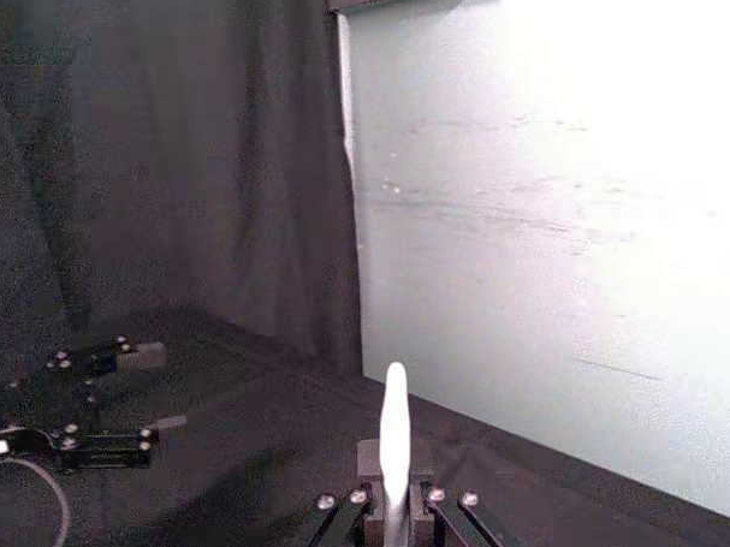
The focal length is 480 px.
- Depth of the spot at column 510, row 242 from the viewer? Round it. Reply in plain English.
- 73cm from the camera.
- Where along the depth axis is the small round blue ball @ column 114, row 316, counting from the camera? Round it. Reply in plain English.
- I don't see the small round blue ball anywhere in the frame.
